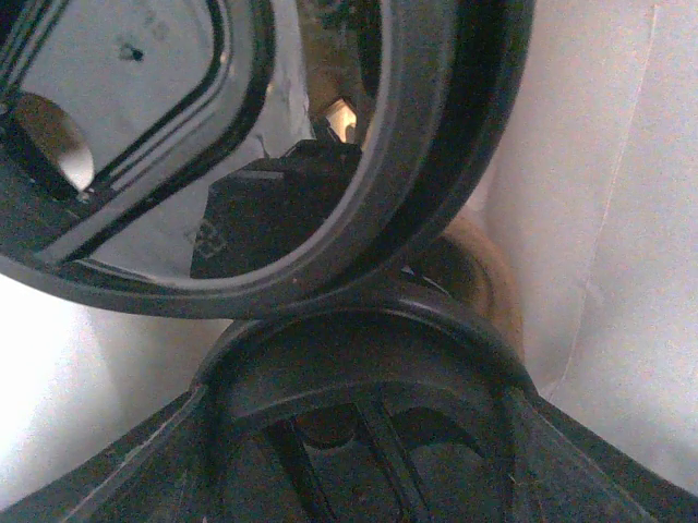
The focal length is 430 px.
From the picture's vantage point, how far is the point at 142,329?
0.511 ft

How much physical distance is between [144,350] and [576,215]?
16.7cm

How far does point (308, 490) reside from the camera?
0.102m

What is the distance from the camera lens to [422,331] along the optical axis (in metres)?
0.094

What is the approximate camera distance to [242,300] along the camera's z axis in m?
0.089

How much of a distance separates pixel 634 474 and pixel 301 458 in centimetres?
6.8

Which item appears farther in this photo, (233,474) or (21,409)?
(21,409)

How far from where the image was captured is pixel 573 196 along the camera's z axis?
153 millimetres

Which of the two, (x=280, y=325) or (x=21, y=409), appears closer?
(x=280, y=325)

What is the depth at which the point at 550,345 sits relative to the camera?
0.579 feet

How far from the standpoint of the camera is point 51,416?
0.465 feet

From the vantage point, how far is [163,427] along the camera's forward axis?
0.072m

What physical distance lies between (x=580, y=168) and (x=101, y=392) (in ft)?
0.615

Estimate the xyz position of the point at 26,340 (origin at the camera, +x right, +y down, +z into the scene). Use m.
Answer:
(-0.102, 0.025, 0.135)

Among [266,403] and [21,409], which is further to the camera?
[21,409]

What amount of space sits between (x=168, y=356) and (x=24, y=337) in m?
0.046

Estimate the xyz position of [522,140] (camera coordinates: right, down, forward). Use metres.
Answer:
(0.062, -0.043, 0.148)
